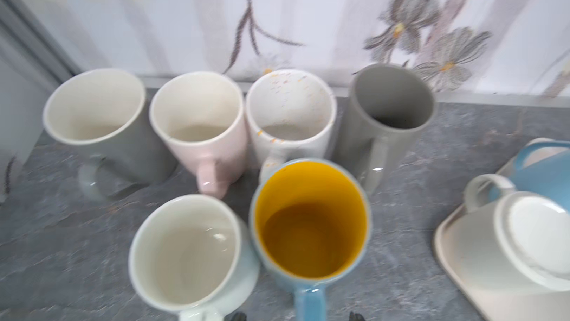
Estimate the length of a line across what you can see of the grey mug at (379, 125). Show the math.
Real size ≈ 6.8 cm
Opposite edges: (348, 102), (410, 147)
Apparent size = √((410 - 348)² + (147 - 102)²) = 77 px
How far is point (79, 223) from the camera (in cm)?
26.0
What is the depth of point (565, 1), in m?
0.292
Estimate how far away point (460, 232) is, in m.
0.252
